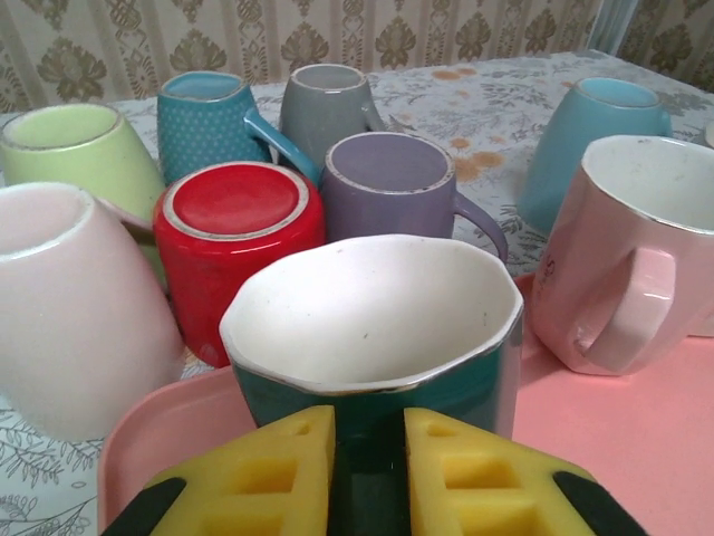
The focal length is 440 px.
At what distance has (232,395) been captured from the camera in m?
0.222

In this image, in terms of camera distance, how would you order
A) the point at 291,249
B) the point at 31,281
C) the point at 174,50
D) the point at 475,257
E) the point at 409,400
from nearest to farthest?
the point at 409,400, the point at 475,257, the point at 31,281, the point at 291,249, the point at 174,50

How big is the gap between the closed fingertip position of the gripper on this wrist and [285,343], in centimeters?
4.6

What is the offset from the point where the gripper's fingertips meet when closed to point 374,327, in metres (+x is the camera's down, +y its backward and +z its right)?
(-0.014, -0.054, 0.003)

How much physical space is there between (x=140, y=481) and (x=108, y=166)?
0.152 m

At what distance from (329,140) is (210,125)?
77 millimetres

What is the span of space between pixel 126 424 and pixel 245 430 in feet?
0.178

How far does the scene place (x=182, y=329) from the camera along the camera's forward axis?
0.774ft

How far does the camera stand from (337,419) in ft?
0.290

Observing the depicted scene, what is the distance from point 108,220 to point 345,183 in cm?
11.0

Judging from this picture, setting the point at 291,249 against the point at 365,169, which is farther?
the point at 365,169

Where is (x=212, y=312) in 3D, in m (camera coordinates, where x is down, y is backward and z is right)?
(0.021, -0.210, -0.072)

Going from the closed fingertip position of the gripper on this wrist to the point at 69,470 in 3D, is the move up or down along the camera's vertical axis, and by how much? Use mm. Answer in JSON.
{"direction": "down", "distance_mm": 57}

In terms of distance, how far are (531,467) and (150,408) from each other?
195 millimetres

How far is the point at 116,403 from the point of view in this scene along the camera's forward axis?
0.657ft

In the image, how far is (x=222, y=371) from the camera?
0.222m

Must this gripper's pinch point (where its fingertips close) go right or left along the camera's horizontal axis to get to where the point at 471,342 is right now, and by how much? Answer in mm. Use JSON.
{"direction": "right", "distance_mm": 31}

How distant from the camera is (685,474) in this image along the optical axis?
20.4cm

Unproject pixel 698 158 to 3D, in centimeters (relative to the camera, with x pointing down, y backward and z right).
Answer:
(-5.4, -21.0, 16.6)

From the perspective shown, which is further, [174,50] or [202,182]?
[174,50]

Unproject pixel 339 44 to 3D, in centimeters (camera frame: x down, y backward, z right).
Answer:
(-31.6, -60.8, -3.0)

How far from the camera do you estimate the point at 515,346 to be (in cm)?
10.8

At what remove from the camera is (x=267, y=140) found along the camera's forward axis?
0.911 ft

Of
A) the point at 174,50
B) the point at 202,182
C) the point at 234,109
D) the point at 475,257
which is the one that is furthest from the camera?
the point at 174,50

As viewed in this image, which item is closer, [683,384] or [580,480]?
[580,480]

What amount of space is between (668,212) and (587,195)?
0.077m

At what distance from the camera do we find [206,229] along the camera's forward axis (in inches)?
7.65
